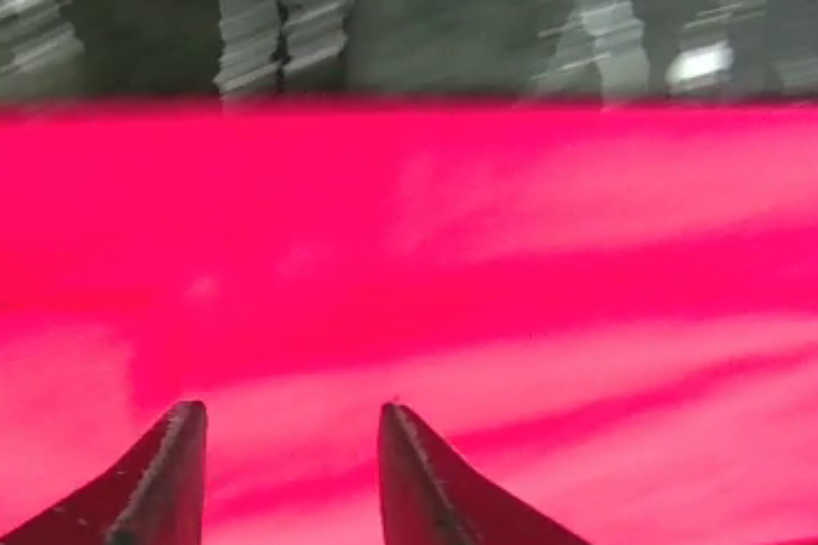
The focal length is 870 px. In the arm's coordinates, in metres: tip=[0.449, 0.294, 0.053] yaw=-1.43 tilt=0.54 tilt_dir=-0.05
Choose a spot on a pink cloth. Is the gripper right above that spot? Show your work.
Pink cloth: pixel (706, 331)
Going straight down, the gripper lands at: (273, 354)
Gap right in the image ≈ 0.097 m
Gap up in the image ≈ -0.001 m
Image right, in the arm's axes = (cos(yaw), sin(yaw)) = (cos(-1.43), sin(-1.43)) = (0.140, -0.990)
Image up, in the arm's axes = (-sin(yaw), cos(yaw)) = (0.990, 0.140)
Move = gap right × image right + gap up × image up = 0.097 × (0.140, -0.990) + (-0.001) × (0.990, 0.140) = (0.013, -0.096) m
Target = tip + move = (0.449, 0.294) + (0.013, -0.096) = (0.462, 0.198) m
Distance to move = √(0.013² + (-0.096)²) = 0.097 m
Lined up (within 0.02 m)? 0.097 ≥ 0.02, so no
